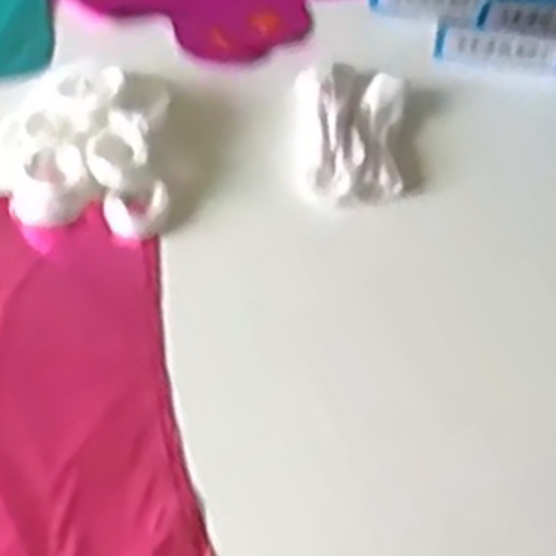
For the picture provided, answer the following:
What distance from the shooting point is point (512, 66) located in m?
0.516

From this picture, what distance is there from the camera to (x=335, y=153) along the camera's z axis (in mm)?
479

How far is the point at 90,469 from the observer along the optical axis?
41.5 cm

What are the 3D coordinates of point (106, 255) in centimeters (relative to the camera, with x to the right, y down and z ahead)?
(-6.8, -0.9, 46.7)

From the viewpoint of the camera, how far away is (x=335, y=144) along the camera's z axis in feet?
1.574

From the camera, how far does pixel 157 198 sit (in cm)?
47.5

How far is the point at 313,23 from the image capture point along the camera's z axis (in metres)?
0.541

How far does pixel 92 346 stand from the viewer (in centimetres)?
44.4

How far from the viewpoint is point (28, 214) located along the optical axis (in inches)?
18.40

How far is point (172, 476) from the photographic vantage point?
1.357 ft

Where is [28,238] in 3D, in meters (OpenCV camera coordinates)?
(-0.100, -0.016, 0.472)

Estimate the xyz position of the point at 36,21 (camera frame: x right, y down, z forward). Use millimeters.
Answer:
(-111, -118, 538)
